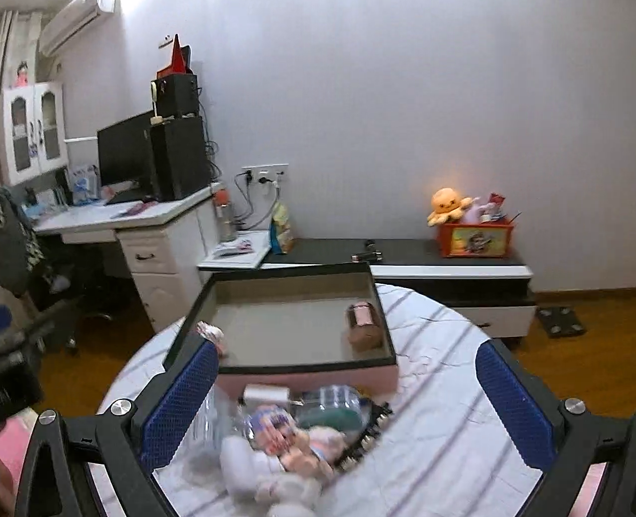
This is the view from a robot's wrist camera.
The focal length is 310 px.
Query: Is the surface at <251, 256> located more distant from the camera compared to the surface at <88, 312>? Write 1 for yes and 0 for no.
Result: 0
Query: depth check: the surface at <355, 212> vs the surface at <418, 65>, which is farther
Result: The surface at <355, 212>
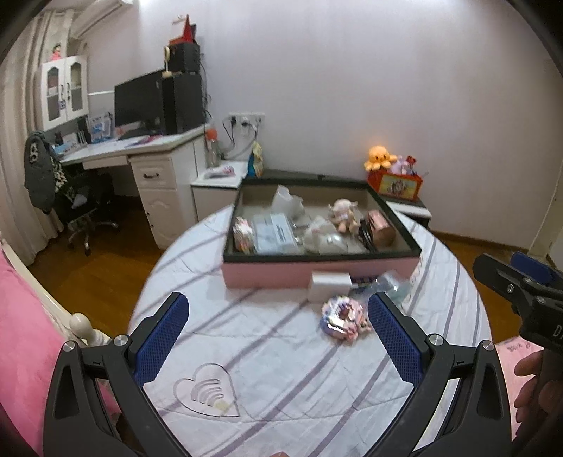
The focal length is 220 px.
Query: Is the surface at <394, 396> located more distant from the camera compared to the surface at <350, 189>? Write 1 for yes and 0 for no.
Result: 0
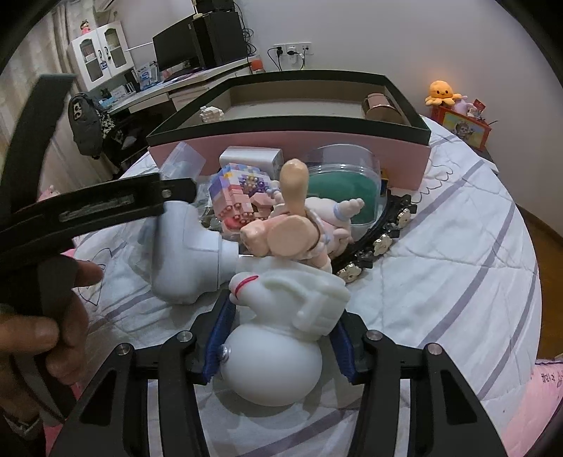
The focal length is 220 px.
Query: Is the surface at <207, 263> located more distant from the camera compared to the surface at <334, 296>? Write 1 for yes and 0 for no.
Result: 1
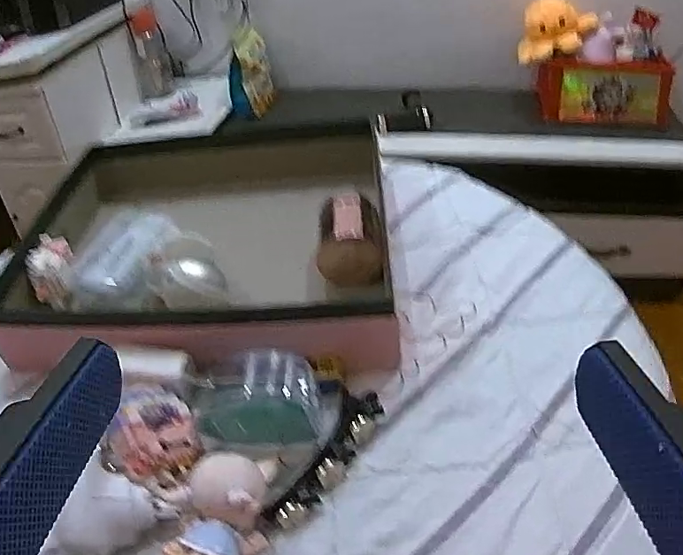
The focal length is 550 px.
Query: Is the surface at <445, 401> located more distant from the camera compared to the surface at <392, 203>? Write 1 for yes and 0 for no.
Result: 0
